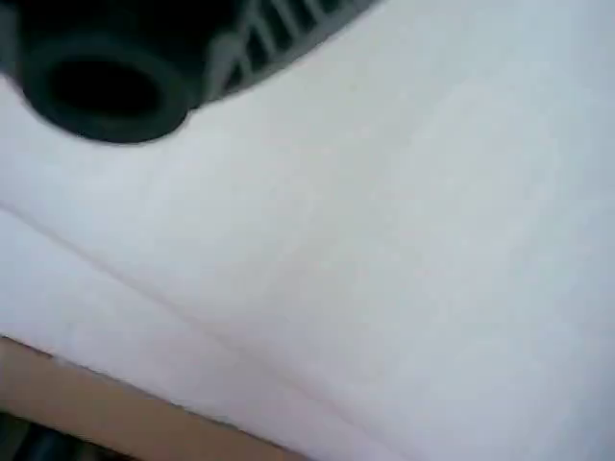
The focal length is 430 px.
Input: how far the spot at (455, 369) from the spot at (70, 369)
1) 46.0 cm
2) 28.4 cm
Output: 2
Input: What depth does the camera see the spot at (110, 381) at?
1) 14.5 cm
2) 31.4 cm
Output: 2
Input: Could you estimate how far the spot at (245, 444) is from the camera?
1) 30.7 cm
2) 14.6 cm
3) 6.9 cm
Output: 1
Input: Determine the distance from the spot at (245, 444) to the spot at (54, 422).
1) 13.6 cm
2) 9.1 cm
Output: 1
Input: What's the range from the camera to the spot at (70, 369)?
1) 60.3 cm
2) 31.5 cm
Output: 2
